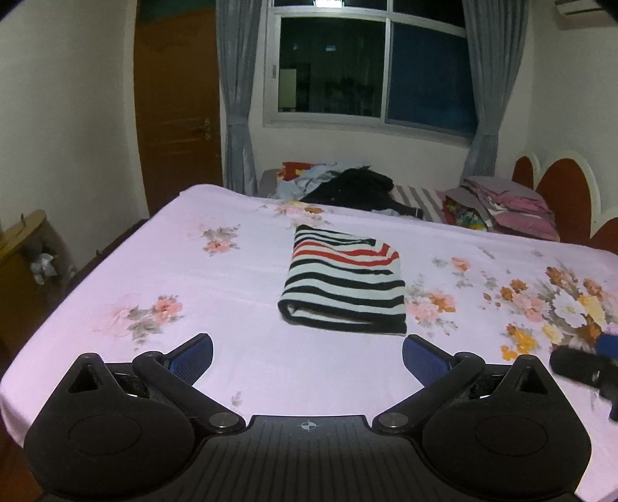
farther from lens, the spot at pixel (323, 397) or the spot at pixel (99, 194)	The spot at pixel (99, 194).
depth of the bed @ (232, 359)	42.3cm.
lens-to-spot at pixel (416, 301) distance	55.4cm.
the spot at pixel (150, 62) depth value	163.7cm.
